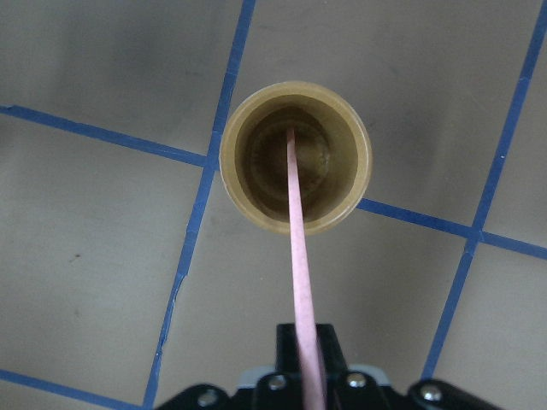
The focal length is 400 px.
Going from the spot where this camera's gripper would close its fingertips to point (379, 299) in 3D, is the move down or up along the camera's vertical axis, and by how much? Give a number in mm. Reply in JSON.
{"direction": "down", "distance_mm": 26}

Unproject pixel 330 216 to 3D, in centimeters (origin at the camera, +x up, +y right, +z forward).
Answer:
(-0.6, 3.0, 21.7)

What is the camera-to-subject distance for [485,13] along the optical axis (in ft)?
1.053

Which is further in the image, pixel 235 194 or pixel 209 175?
pixel 209 175

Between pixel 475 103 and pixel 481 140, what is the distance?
0.031 metres

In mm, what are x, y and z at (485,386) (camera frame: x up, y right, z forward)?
(-165, 191, 360)

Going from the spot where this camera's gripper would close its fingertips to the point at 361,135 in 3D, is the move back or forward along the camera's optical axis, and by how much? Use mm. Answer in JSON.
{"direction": "forward", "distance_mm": 50}

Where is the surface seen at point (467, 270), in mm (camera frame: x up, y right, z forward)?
(-57, 168, 347)

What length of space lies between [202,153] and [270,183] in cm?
6.5

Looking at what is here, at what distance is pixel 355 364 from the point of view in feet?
1.175

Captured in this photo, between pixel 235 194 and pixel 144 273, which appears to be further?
pixel 144 273

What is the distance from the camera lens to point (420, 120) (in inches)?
13.07

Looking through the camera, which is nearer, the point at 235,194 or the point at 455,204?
the point at 235,194

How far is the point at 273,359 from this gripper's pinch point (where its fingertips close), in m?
0.215

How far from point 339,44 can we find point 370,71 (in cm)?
3.3

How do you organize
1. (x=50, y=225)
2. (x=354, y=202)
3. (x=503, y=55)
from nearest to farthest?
(x=354, y=202) → (x=503, y=55) → (x=50, y=225)

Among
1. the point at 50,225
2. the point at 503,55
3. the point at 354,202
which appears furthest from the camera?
the point at 50,225

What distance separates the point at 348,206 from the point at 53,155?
10.38 inches

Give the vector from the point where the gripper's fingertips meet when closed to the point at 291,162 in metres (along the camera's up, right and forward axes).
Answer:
(0.085, -0.001, 0.097)

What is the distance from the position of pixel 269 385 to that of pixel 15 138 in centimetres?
33.3

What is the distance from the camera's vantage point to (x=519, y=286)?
34.8cm

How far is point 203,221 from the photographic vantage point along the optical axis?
0.344 m

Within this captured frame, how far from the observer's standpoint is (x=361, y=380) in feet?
0.369

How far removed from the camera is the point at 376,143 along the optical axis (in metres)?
0.335

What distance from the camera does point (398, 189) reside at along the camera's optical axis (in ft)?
1.112

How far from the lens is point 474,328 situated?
35.3cm

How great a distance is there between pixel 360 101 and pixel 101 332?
305mm
